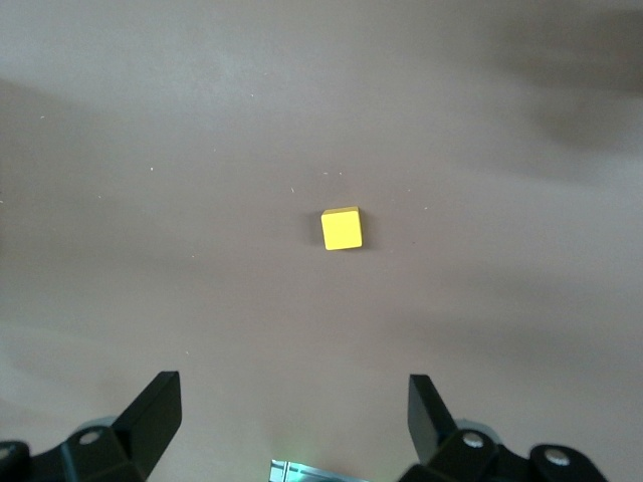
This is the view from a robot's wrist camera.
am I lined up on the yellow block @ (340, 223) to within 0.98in no
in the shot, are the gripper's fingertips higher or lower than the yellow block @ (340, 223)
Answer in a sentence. In the shot, the gripper's fingertips appear lower than the yellow block @ (340, 223).
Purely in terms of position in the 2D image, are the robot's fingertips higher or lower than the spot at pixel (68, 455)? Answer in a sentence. In the 2D image, the robot's fingertips appear higher than the spot at pixel (68, 455).
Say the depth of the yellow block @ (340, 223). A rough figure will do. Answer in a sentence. The distance from the camera to the yellow block @ (340, 223) is 21in.
